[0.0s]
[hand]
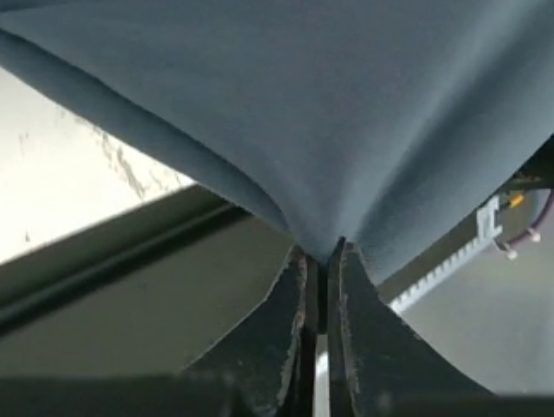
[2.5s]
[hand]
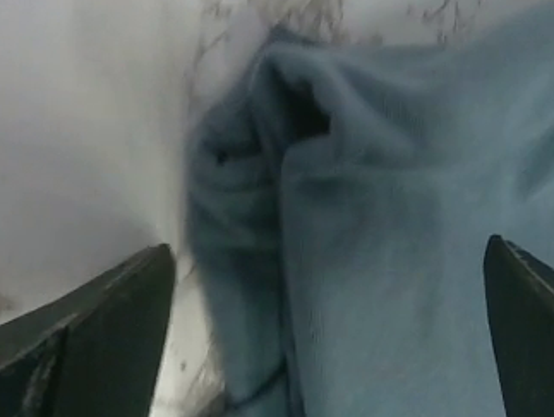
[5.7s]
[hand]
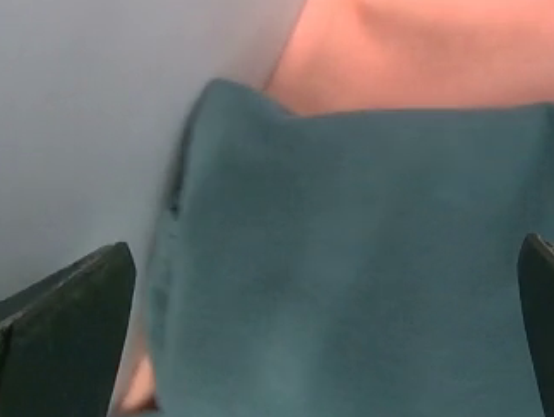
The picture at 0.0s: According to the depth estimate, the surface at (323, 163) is 16 cm from the camera.
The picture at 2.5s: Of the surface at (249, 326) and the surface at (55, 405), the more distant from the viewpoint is the surface at (249, 326).
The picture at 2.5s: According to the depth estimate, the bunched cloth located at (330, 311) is 16 cm from the camera.
